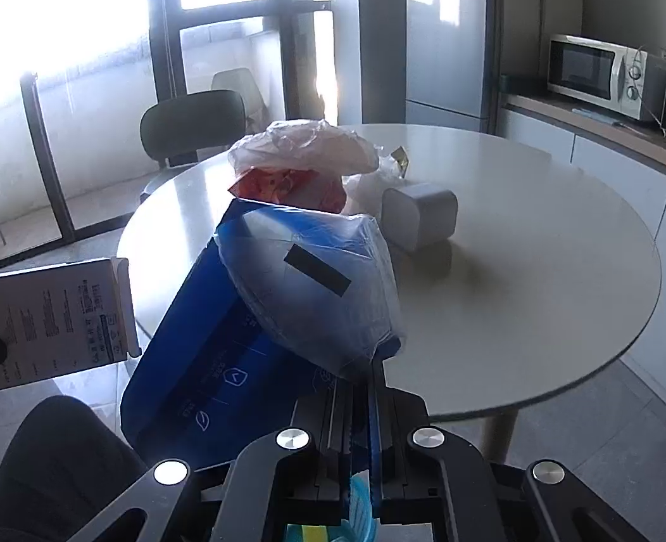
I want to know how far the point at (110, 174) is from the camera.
254.3 centimetres
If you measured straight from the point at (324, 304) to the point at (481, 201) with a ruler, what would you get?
45.5 centimetres
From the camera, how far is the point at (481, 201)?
50.4 centimetres
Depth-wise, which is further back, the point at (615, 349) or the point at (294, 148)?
The point at (294, 148)
